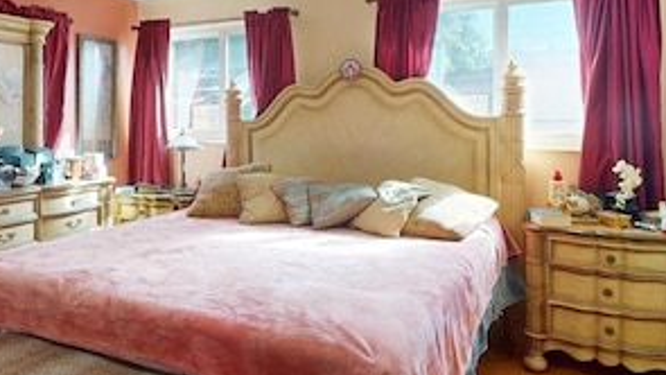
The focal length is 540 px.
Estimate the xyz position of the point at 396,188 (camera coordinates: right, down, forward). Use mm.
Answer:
(336, -16, 3164)

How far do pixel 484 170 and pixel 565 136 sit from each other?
0.53 meters

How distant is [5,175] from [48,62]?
102 cm

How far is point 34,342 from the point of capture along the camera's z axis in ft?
6.38

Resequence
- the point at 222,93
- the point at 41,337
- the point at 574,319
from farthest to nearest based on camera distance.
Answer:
the point at 222,93
the point at 574,319
the point at 41,337

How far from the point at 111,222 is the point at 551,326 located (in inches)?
128

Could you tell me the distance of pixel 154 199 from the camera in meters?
4.26

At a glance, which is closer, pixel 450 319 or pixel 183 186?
pixel 450 319

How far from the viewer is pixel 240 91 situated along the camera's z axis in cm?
425

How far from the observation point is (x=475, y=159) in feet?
11.4

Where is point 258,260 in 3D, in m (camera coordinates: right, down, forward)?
(-0.35, 0.31, 2.37)

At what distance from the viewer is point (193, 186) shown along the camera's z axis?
465 centimetres

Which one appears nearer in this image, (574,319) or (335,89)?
(574,319)

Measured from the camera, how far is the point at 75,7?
4.14 m

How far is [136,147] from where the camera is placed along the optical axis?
4.68m

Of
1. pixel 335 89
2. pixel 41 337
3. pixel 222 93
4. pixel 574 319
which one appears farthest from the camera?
pixel 222 93

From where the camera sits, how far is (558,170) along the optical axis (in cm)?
348

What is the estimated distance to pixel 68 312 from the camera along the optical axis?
1.92 metres

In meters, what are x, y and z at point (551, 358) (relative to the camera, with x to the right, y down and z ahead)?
(1.23, 0.95, 3.40)

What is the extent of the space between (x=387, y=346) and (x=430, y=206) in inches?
57.4

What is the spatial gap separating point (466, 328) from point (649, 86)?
1860 millimetres

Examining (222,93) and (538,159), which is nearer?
(538,159)

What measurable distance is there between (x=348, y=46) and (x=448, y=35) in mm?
699
